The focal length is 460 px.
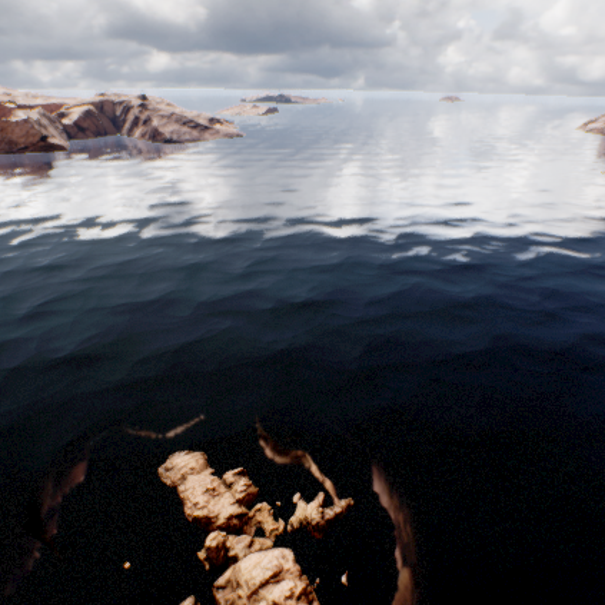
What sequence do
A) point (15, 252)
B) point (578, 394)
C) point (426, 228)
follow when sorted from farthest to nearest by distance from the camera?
1. point (426, 228)
2. point (15, 252)
3. point (578, 394)

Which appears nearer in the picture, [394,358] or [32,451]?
[32,451]

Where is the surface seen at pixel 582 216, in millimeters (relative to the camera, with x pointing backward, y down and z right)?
(-69386, -12062, 40282)

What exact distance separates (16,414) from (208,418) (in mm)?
11608

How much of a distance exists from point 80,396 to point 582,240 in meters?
59.2

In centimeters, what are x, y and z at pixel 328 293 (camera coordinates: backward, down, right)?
(-4308, -70, 237)

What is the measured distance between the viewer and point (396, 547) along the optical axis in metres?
19.3

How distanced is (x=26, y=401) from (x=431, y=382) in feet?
85.7

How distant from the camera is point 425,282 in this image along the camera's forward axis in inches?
1818

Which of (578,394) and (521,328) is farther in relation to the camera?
(521,328)

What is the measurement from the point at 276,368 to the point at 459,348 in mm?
14056

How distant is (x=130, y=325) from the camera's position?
1443 inches

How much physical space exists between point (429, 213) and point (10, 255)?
180ft

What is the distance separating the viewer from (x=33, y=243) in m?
53.9

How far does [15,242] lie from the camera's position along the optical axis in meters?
54.2

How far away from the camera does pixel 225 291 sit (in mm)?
43110

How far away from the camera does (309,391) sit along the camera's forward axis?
96.4ft

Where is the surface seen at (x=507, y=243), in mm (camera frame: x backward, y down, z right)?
(-57564, -6885, 24687)

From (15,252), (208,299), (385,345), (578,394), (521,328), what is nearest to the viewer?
(578,394)

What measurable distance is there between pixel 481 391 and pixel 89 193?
70.4m

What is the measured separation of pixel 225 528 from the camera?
19394mm

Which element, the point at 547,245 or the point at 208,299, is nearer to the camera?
the point at 208,299

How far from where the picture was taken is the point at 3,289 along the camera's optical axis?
138ft
